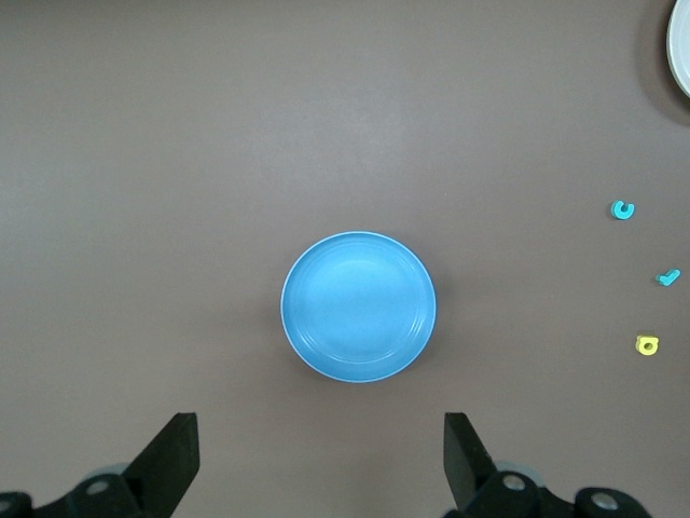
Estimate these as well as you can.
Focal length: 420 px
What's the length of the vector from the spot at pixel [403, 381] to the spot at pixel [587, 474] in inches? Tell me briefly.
Close to 11.6 in.
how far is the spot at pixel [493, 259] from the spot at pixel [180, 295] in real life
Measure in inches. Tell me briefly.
It comes to 16.4 in.
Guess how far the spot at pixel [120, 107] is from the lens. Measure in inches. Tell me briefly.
About 20.7 in.
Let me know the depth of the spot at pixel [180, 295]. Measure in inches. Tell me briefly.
I'd estimate 22.0 in.
